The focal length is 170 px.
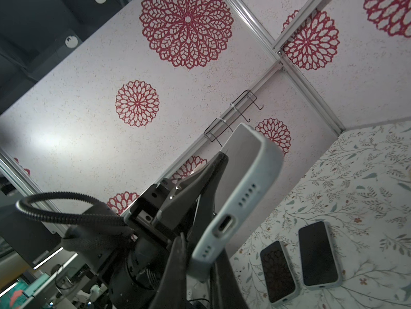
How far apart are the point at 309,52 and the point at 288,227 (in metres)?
0.574

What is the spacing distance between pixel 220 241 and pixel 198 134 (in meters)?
0.625

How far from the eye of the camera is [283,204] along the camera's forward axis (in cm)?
62.9

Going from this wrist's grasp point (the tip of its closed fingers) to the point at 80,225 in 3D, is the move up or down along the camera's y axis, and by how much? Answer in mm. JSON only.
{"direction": "down", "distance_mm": 28}

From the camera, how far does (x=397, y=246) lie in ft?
1.031

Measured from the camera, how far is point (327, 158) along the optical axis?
641 mm

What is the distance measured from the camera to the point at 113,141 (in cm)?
64.9

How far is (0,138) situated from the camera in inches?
23.65

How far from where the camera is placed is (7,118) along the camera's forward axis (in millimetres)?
605

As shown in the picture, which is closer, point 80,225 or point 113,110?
point 80,225

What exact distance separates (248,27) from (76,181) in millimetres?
893

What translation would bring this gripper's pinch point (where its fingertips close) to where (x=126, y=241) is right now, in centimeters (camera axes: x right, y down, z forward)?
(-9.5, 5.4, 11.9)

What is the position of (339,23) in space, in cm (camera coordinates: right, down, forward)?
(38.8, -35.8, 50.3)

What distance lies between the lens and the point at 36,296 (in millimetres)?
636

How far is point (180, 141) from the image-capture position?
68.0 centimetres

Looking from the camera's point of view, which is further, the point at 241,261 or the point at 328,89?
the point at 328,89

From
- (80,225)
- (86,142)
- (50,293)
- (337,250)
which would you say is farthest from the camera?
(50,293)

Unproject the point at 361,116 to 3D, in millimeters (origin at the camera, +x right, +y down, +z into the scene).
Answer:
(570, -130, 647)

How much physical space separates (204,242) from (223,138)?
0.624m

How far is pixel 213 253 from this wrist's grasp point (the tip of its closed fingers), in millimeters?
22

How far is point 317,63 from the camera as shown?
63.5cm

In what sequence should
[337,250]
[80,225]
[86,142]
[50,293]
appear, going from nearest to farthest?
[80,225]
[337,250]
[86,142]
[50,293]

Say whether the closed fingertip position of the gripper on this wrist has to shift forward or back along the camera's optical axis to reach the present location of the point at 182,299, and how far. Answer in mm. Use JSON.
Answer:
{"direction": "back", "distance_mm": 36}

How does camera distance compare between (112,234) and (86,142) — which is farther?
(86,142)

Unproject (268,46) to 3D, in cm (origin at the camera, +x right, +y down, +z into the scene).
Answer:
(25.8, -41.9, 71.1)

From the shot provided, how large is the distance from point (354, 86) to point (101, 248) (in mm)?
803

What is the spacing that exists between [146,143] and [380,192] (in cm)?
69.1
